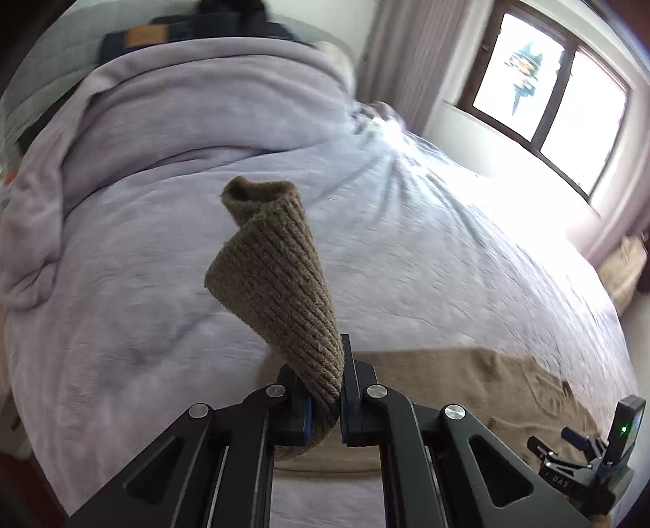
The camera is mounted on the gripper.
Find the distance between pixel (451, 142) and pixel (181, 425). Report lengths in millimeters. 1962 mm
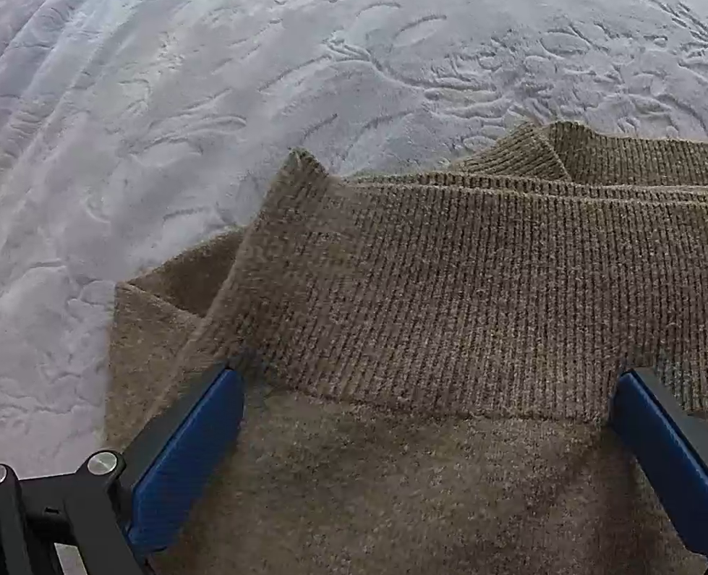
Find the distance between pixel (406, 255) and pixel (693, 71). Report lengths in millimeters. 166 mm
